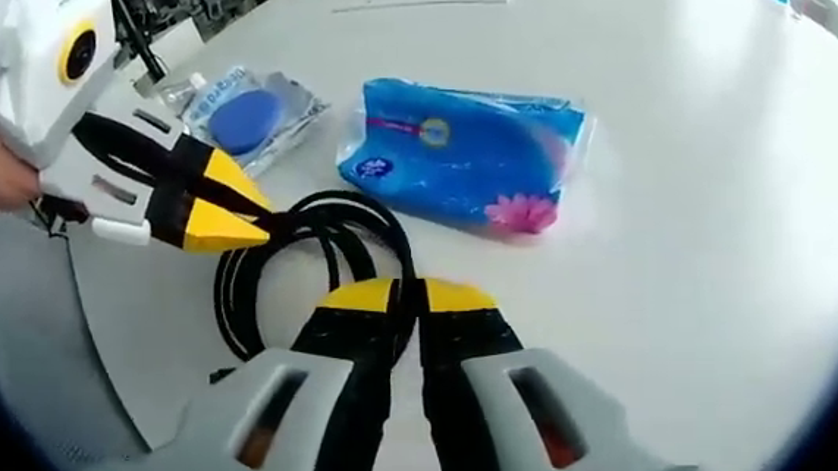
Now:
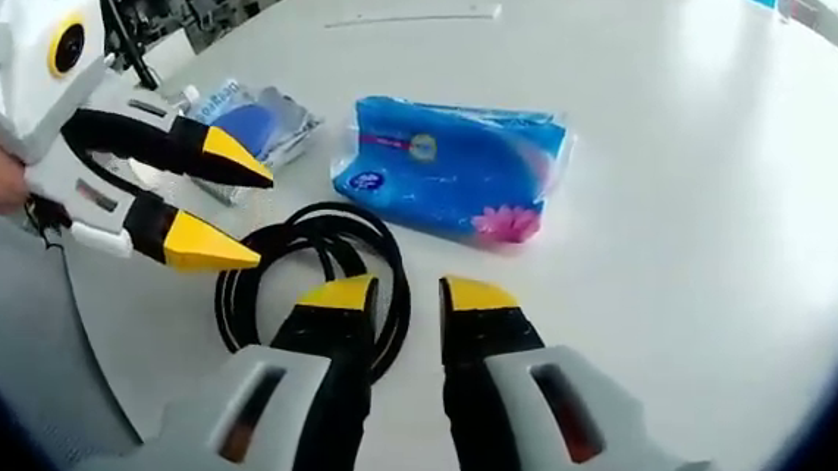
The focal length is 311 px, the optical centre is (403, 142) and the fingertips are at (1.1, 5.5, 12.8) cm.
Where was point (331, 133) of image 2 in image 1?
[338, 117]
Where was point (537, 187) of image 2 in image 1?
[554, 175]
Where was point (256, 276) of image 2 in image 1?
[256, 269]
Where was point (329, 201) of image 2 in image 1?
[334, 190]
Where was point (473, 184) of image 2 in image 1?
[487, 171]
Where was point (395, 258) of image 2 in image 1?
[403, 250]
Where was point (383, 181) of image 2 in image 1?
[392, 167]
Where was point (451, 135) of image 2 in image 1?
[464, 120]
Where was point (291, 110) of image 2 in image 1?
[297, 95]
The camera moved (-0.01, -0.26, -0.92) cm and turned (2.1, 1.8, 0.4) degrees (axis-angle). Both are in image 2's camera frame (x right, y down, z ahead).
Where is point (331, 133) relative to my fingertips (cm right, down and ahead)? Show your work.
In image 1: (338, 117)
Lens distortion: small
With the camera's turn undone = (338, 117) rotated by (-2.1, -1.8, -0.4) degrees = (328, 129)
Disparity in y = 129 − 133 = -4 px, too small to triangulate
Depth ≈ 26.4 cm
Right of the camera = (x − centre x) × depth ÷ focal length = (331 − 403) × 26.4 ÷ 311 = -6.1 cm
Down from the camera = (y − centre y) × depth ÷ focal length = (133 − 142) × 26.4 ÷ 311 = -0.8 cm
From the fingertips = (right, down, depth) − fingertips = (-6.1, -0.8, 26.4) − (1.1, 5.5, 12.8) = (-7.2, -6.3, 13.6) cm
If I closed now, would that point be between the fingertips? no
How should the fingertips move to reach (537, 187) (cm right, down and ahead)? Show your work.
In image 1: (554, 175)
Lens distortion: small
With the camera's turn undone = (554, 175) rotated by (-2.1, -1.8, -0.4) degrees = (543, 185)
Disparity in x = 543 − 537 = 6 px, too small to triangulate
Depth ≈ 15.7 cm
Right of the camera ≈ 7.3 cm
Down from the camera ≈ 2.4 cm
From the fingertips = (right, down, depth) − fingertips = (7.3, 2.4, 15.7) − (1.1, 5.5, 12.8) = (6.2, -3.1, 2.9) cm
If I closed now, would that point be between the fingertips? no
